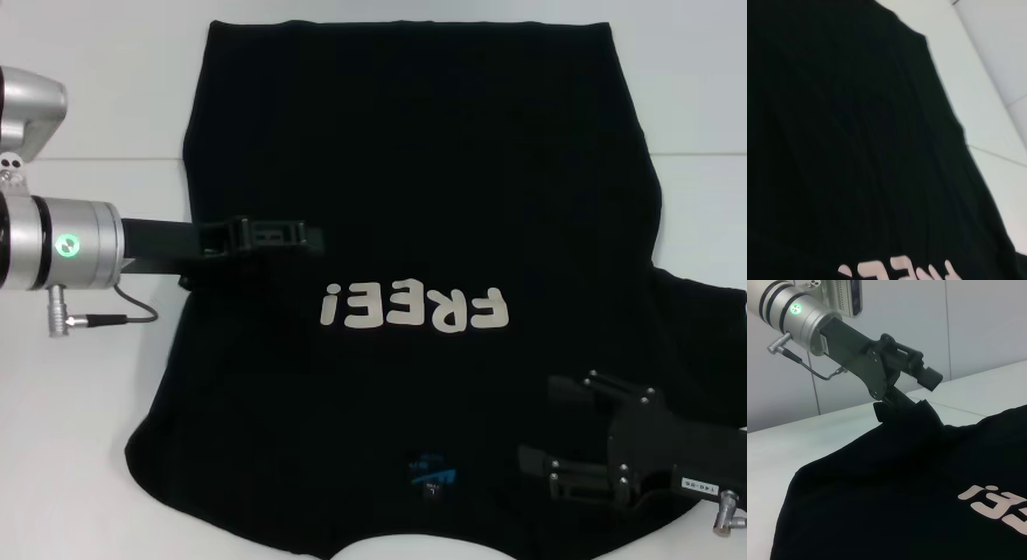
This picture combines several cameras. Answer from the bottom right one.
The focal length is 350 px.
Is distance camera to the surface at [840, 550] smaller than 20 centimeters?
no
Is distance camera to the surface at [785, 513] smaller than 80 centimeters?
yes
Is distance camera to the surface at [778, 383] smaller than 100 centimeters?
yes
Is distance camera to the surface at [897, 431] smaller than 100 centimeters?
yes
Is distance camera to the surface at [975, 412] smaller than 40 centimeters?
no
